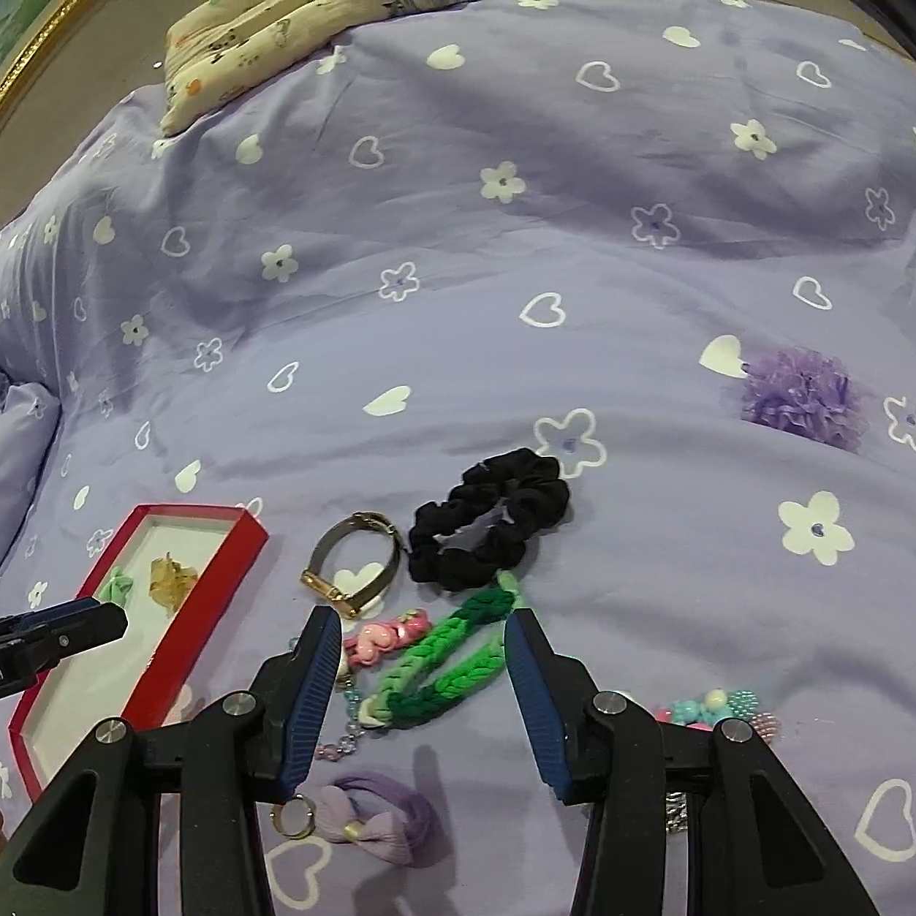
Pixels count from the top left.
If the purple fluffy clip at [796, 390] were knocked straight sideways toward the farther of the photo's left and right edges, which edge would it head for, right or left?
left

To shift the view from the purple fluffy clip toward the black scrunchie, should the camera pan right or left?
left

